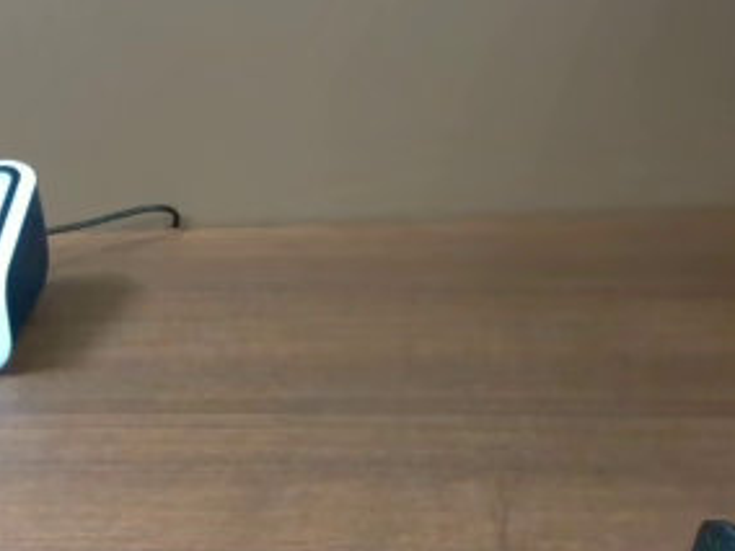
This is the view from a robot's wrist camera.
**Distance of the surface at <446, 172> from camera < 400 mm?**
no

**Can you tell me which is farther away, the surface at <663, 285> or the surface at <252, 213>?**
the surface at <252, 213>

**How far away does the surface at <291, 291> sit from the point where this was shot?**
536 mm

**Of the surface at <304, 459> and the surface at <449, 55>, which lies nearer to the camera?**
the surface at <304, 459>

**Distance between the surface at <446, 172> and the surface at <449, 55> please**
84 mm

